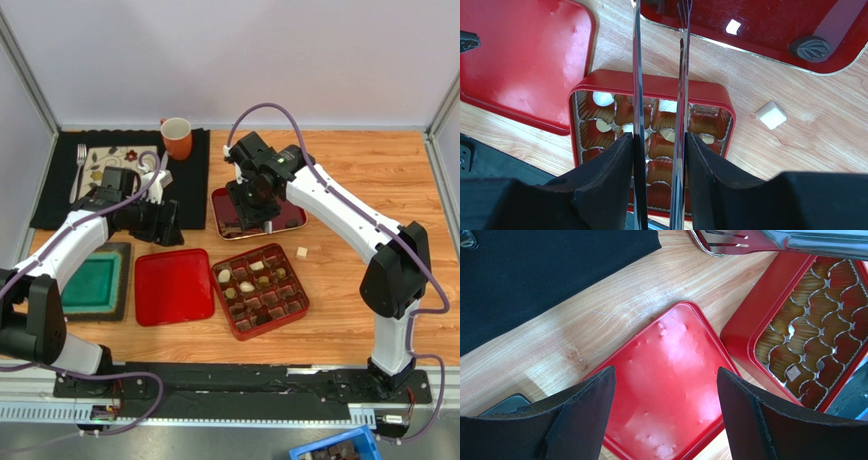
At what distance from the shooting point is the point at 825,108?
28.2 cm

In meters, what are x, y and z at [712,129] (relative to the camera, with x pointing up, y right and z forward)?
(-0.018, 0.059, 0.279)

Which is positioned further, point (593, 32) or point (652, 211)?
point (652, 211)

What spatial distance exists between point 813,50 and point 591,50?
9.66 inches

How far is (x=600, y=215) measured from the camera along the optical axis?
6.8 cm

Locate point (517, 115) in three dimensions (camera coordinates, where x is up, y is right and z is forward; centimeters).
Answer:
(0.0, -21.9, 33.4)

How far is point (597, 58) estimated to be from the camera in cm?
28.0

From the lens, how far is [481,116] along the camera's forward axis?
1.130 ft

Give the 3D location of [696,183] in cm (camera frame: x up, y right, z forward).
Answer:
(-2.8, 1.3, 9.4)

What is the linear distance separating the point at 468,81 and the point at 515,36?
11.4cm

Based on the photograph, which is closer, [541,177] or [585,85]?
[585,85]

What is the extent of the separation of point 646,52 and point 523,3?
153 mm

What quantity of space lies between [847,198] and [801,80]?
0.277 m

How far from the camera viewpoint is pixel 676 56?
269 millimetres

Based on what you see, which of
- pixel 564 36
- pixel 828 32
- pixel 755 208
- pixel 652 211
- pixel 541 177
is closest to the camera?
pixel 755 208

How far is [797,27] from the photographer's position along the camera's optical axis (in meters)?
0.239

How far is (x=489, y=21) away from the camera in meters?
0.271

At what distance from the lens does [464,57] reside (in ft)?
0.975

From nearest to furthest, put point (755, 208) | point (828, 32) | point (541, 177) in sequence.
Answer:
point (755, 208) → point (828, 32) → point (541, 177)

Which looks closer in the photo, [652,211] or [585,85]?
[585,85]

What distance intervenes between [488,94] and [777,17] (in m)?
0.390

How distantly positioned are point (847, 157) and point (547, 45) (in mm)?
420

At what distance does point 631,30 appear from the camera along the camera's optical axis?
0.853ft
